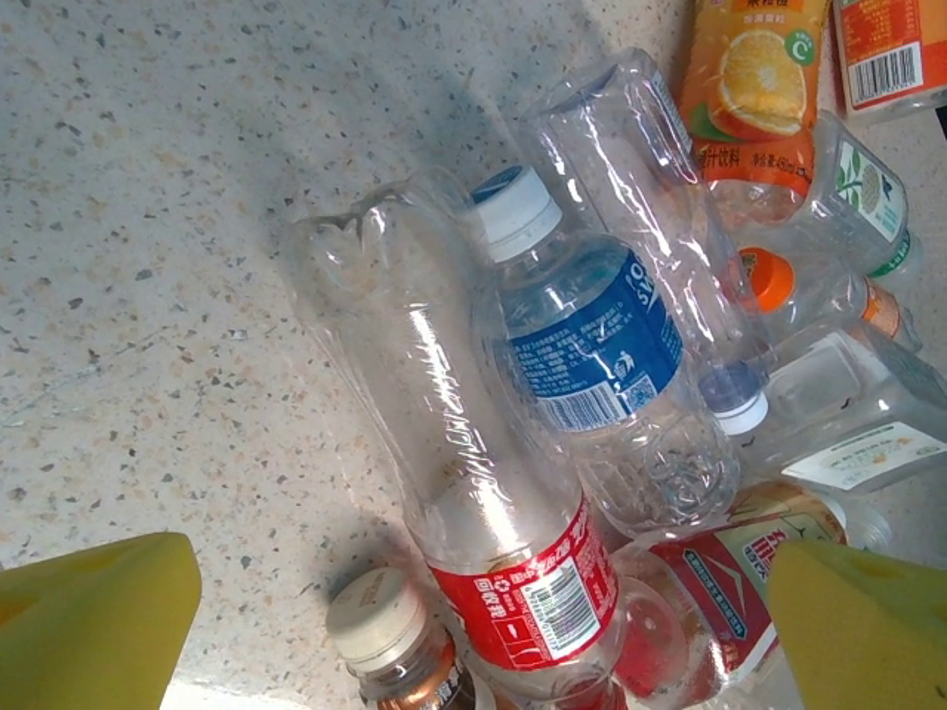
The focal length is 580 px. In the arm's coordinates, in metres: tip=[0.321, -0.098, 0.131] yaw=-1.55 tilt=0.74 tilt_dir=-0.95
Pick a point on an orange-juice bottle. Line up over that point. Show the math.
Orange-juice bottle: pixel (747, 89)
Going straight down, the gripper lands at: (267, 434)
Gap right in the image ≈ 0.187 m
Gap up in the image ≈ 0.133 m
Image right, in the arm's axes = (cos(yaw), sin(yaw)) = (cos(-1.55), sin(-1.55)) = (0.021, -1.000)
Image up, in the arm's axes = (-sin(yaw), cos(yaw)) = (1.000, 0.021)
Move = gap right × image right + gap up × image up = 0.187 × (0.021, -1.000) + 0.133 × (1.000, 0.021) = (0.137, -0.184) m
Goal = tip + move = (0.321, -0.098) + (0.137, -0.184) = (0.458, -0.282) m
Distance to move = √(0.137² + (-0.184)²) = 0.229 m
Already lined up (within 0.02 m)? 0.229 ≥ 0.02, so no
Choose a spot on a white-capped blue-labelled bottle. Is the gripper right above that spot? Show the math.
White-capped blue-labelled bottle: pixel (585, 348)
Going straight down, the gripper lands at: (267, 434)
Gap right in the image ≈ 0.087 m
Gap up in the image ≈ 0.027 m
Image right, in the arm's axes = (cos(yaw), sin(yaw)) = (cos(-1.55), sin(-1.55)) = (0.021, -1.000)
Image up, in the arm's axes = (-sin(yaw), cos(yaw)) = (1.000, 0.021)
Move = gap right × image right + gap up × image up = 0.087 × (0.021, -1.000) + 0.027 × (1.000, 0.021) = (0.029, -0.086) m
Goal = tip + move = (0.321, -0.098) + (0.029, -0.086) = (0.350, -0.184) m
Distance to move = √(0.029² + (-0.086)²) = 0.091 m
Lined up (within 0.02 m)? 0.091 ≥ 0.02, so no
